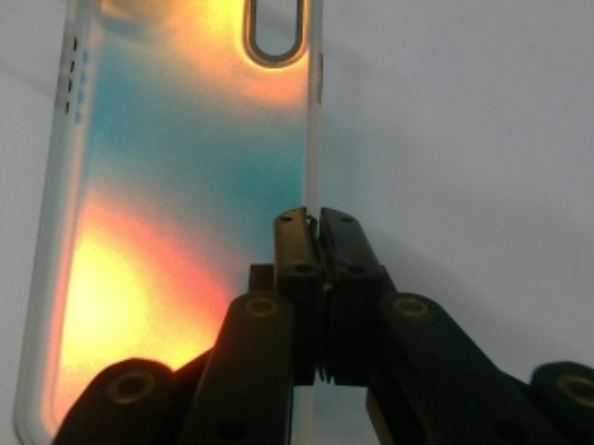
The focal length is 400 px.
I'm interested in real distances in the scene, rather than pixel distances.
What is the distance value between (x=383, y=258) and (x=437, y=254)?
2.2 cm

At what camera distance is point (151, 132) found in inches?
6.16

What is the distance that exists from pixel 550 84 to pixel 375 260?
0.544ft

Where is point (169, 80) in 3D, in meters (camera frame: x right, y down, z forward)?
(-0.052, -0.058, 0.162)

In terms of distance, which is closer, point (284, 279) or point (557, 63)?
point (284, 279)

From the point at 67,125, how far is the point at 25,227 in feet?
0.140

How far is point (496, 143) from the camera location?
181 millimetres

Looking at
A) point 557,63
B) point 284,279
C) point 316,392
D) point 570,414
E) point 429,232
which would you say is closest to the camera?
point 570,414

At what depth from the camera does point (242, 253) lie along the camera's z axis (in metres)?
0.143

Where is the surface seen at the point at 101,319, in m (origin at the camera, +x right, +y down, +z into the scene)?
(-0.063, 0.031, 0.125)

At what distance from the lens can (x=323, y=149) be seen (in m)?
0.168

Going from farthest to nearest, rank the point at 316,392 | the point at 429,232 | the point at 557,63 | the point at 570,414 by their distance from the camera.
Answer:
the point at 557,63 > the point at 429,232 > the point at 316,392 > the point at 570,414

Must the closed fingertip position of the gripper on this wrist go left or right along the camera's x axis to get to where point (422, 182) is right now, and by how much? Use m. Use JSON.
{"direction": "right", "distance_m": 0.050}

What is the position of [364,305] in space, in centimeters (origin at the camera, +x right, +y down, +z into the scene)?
(1.3, 1.6, 7.7)

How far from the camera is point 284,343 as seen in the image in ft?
0.208

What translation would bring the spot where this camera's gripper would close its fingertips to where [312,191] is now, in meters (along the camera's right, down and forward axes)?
(0.004, -0.018, 0.047)

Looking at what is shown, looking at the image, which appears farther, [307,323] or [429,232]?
[429,232]

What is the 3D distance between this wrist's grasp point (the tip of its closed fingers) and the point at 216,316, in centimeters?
4.3

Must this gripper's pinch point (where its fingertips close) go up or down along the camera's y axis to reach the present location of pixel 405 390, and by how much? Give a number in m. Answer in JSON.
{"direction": "down", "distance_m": 0.019}

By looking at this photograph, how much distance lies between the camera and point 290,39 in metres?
0.177

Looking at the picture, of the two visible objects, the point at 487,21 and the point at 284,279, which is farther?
the point at 487,21

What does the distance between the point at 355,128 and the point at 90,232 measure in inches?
4.40

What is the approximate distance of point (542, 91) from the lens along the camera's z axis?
191 mm

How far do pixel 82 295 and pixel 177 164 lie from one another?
0.191 feet

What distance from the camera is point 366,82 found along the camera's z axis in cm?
17.8

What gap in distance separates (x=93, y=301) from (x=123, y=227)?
1.09 inches

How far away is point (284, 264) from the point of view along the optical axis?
0.270 ft
